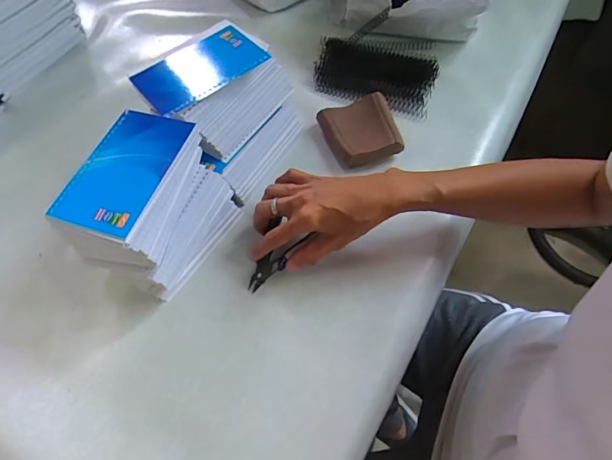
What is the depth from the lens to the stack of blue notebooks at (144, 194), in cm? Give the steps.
Edges: (195, 124), (88, 261)
Physical size parallel to the image plane ≈ 17.4 cm
Size in pixels = √((195 - 88)² + (261 - 124)²) = 174 px
Focal length ≈ 430 px
Distance = focal length · physical size / size in pixels = 430 · 17.4 / 174 = 43.0 cm
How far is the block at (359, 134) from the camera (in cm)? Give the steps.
Edges: (326, 142), (392, 114)
Physical size parallel to the image plane ≈ 8.9 cm
Size in pixels = √((392 - 326)² + (142 - 114)²) = 72 px
Distance = focal length · physical size / size in pixels = 430 · 8.9 / 72 = 53.2 cm
